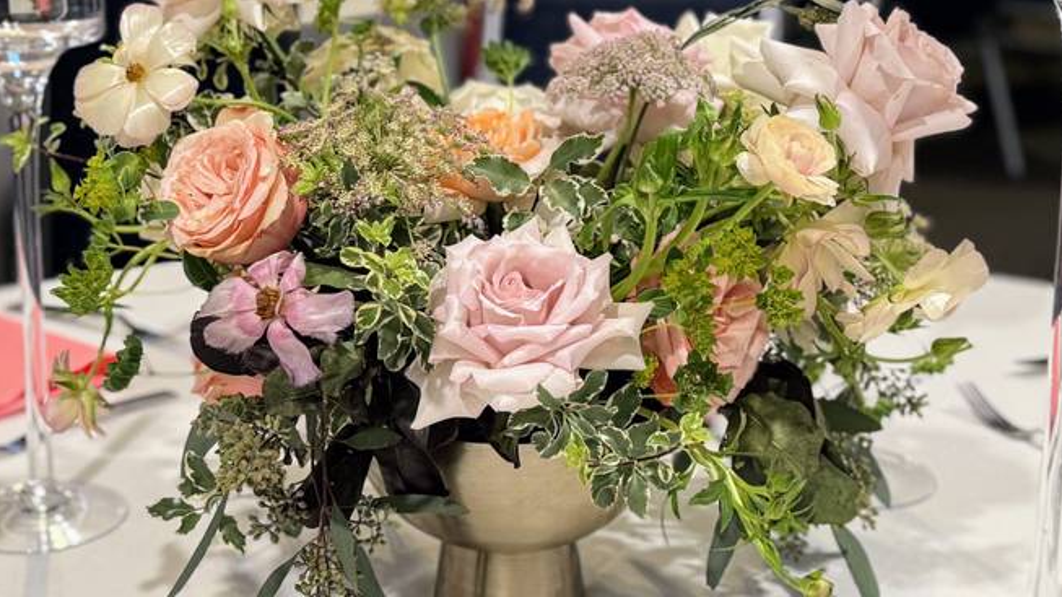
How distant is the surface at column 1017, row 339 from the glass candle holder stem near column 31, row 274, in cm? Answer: 51.7
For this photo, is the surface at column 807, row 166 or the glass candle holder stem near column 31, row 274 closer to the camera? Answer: surface at column 807, row 166
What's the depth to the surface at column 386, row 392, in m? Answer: 0.904
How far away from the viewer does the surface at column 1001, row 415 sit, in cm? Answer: 116.6
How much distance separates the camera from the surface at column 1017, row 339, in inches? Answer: 49.8
